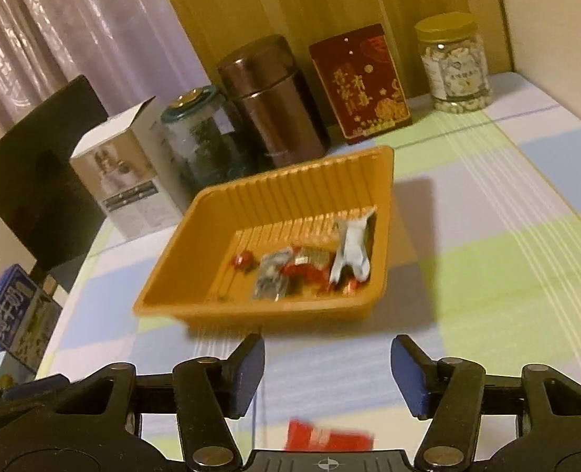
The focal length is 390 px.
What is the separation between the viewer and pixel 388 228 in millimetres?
331

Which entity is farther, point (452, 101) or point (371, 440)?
point (452, 101)

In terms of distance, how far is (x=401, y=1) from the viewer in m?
0.523

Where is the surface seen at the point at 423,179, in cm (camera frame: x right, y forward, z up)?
(16.3, 46.1, 7.0)

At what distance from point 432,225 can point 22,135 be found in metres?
0.860

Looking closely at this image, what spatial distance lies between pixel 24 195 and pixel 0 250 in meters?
0.645

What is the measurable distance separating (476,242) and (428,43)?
31.5 cm

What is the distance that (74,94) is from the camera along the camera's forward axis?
0.861 meters

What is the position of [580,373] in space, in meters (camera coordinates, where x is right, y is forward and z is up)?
(0.214, 0.221, -0.102)

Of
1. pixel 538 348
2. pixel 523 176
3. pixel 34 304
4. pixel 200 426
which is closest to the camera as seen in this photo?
pixel 200 426

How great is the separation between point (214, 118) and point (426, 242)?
35.2 centimetres

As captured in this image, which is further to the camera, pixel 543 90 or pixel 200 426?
pixel 543 90

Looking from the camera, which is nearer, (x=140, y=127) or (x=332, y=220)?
(x=332, y=220)

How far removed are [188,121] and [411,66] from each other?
370 millimetres

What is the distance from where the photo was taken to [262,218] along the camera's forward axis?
52.2cm

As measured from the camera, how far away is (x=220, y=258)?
1.685ft

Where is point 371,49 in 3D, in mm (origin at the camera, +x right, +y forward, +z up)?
(107, 492, 258)

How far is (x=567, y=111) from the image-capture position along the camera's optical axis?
0.440m

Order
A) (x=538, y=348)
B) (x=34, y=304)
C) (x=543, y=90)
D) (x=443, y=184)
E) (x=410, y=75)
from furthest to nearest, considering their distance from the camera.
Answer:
1. (x=34, y=304)
2. (x=410, y=75)
3. (x=543, y=90)
4. (x=443, y=184)
5. (x=538, y=348)

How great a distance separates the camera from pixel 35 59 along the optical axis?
1.259m

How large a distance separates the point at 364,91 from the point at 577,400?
1.739ft

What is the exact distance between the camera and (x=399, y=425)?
265 mm

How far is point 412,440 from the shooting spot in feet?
0.822
